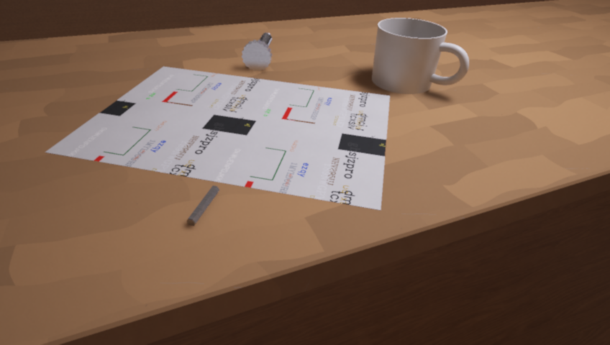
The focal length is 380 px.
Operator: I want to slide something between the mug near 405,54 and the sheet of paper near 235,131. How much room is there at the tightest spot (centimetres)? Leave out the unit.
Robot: 1.3
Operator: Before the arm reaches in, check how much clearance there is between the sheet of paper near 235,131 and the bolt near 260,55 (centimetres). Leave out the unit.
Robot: 2.2
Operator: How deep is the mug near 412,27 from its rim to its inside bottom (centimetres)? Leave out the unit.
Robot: 6.5
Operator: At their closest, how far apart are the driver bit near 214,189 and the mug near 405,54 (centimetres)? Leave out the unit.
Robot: 26.7
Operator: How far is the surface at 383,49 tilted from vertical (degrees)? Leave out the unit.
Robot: 2
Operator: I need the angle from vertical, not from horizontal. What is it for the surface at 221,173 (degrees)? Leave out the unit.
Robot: 90
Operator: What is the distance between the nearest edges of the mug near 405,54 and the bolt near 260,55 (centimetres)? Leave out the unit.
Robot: 13.2
